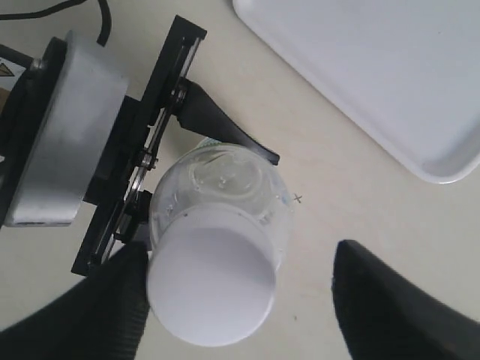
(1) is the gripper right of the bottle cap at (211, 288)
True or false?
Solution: True.
